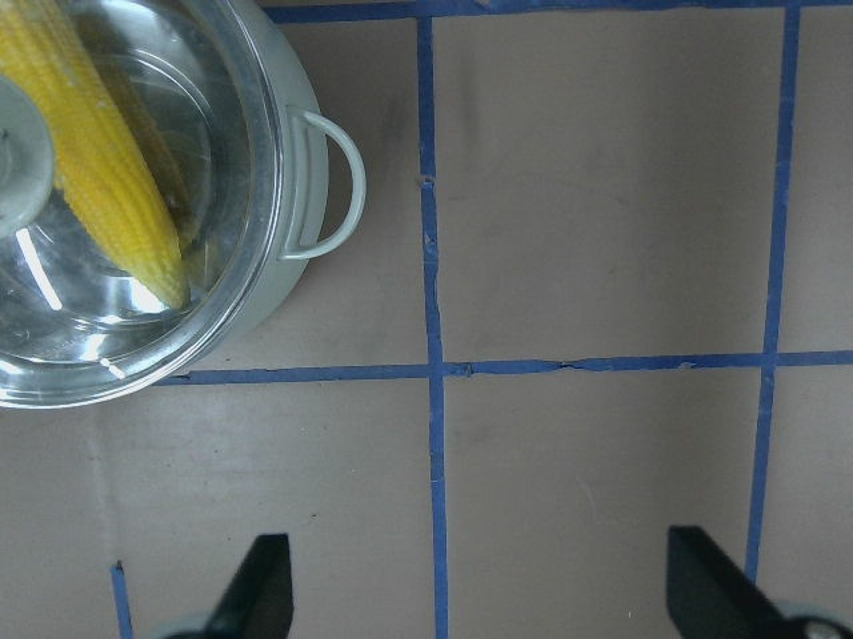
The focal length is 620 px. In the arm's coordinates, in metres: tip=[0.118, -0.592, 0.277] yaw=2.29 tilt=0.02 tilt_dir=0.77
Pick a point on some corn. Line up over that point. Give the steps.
Corn: pixel (115, 172)
Spot straight below the gripper: (446, 350)
Gap right in the picture ~ -0.173 m
Gap up in the picture ~ 0.117 m
Picture right, in the arm's axes = (cos(yaw), sin(yaw)) = (cos(2.29), sin(2.29)) = (-0.659, 0.752)
Picture up, in the arm's axes = (-sin(yaw), cos(yaw)) = (-0.752, -0.659)
Move = gap right * picture right + gap up * picture up = -0.173 * (-0.659, 0.752) + 0.117 * (-0.752, -0.659) = (0.026, -0.207) m
New position = tip + move = (0.118, -0.592) + (0.026, -0.207) = (0.144, -0.799) m
Distance to move = sqrt(0.026**2 + (-0.207)**2) = 0.209 m
Lined up already (within 0.02 m)? 0.209 >= 0.02, so no
